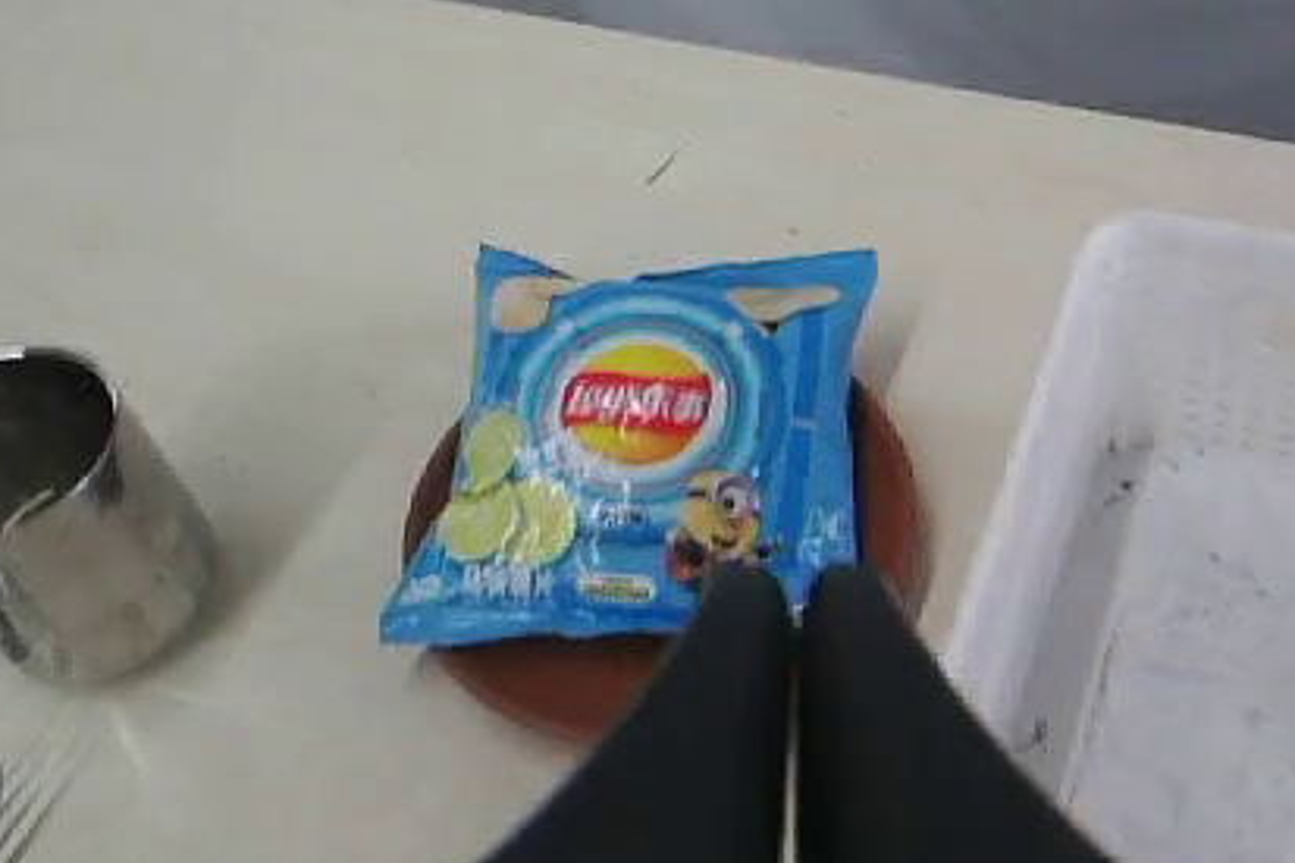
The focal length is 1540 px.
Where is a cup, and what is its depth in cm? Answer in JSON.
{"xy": [86, 531], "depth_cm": 40.8}
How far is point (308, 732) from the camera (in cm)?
43.5
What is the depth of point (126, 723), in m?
0.443
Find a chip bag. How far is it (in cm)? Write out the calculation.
Position in the image: (660, 422)
Edges: (463, 447), (852, 450)
Size in pixels = √((852 - 463)² + (450 - 447)²) = 389 px
Real size ≈ 11.2 cm
Distance from the camera = focal length · real size / size in pixels = 1540 · 11.2 / 389 = 44.3 cm
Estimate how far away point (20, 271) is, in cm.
57.1
